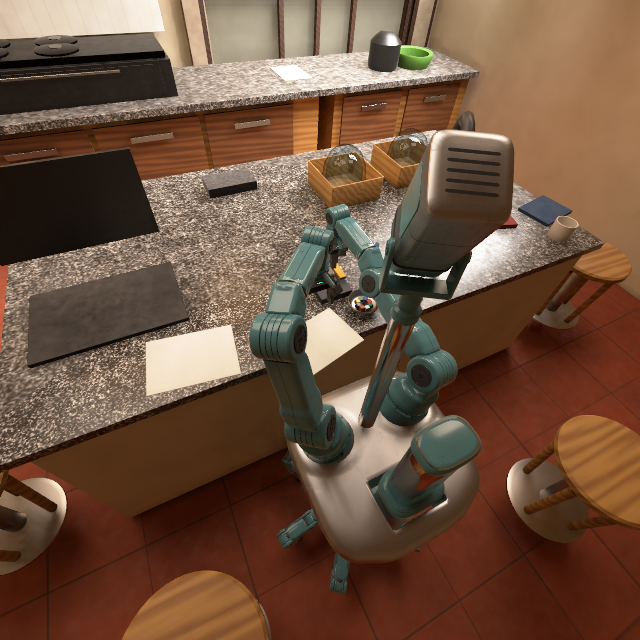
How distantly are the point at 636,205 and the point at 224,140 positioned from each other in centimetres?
325.0

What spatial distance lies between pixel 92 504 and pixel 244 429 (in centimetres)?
90.8

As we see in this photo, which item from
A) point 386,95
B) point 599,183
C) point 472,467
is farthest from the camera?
point 386,95

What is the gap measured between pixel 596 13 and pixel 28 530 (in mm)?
4571

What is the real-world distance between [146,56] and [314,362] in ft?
8.419

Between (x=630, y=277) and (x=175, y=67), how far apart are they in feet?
13.719

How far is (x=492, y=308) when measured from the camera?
1.824 metres

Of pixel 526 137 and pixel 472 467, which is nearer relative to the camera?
pixel 472 467

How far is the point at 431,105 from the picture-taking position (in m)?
3.524

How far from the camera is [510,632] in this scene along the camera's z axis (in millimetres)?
1506

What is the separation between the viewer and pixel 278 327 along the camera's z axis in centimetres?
65.4

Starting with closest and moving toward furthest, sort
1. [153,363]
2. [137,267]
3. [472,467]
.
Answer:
[472,467]
[153,363]
[137,267]

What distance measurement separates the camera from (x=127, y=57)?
7.801 ft

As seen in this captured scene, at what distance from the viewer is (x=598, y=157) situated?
280.6 centimetres

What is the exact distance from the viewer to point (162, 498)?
67.24 inches

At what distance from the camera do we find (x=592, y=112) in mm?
2750

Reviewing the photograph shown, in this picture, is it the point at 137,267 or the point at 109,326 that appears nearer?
the point at 109,326

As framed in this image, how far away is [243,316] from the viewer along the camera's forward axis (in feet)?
4.436

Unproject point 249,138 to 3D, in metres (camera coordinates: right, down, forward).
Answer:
(-0.594, -1.529, 2.972)

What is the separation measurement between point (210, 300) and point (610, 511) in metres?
1.596

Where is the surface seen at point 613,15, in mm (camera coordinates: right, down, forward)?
(2049, -2126, 2464)

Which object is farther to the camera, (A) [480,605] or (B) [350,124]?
(B) [350,124]

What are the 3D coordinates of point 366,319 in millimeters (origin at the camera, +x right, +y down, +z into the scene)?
(181, -2, 1374)
